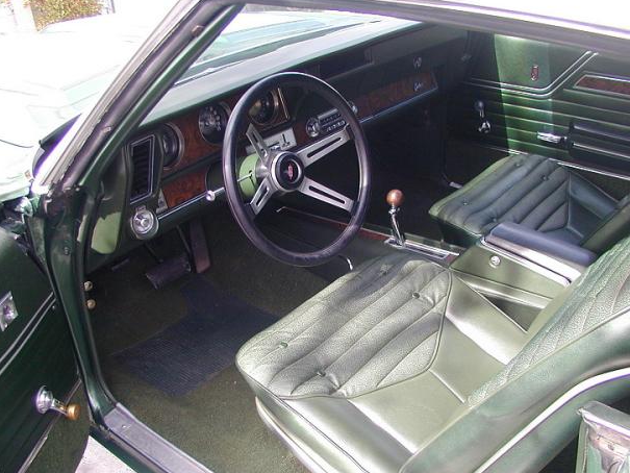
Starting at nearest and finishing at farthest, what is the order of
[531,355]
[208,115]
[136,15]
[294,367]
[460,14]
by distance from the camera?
[460,14]
[531,355]
[294,367]
[208,115]
[136,15]

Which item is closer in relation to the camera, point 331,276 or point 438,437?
point 438,437

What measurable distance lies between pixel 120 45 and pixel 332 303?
1180 millimetres

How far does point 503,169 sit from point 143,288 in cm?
157

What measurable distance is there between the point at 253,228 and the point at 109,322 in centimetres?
95

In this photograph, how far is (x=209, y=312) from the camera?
2597mm

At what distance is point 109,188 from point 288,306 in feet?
3.64

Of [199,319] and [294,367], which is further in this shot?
[199,319]

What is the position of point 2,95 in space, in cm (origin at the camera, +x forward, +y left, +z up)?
(196, 97, 44)

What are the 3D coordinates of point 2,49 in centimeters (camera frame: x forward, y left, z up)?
(224, 110, 66)

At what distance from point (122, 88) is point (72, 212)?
0.42 metres

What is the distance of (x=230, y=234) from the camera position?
2.79m

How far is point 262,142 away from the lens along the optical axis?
1.96m

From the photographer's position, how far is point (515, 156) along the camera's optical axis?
273 cm

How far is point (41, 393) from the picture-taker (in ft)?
5.02

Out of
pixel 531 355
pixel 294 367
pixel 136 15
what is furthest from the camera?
pixel 136 15

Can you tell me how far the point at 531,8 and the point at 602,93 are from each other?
2.15m

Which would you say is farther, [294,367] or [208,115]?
[208,115]

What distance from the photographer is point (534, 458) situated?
1010 mm

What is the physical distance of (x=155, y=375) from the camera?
7.45 feet

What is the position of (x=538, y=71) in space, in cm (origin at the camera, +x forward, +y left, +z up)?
(286, -101, 74)

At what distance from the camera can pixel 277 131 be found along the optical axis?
2156mm

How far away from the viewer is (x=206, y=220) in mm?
2720
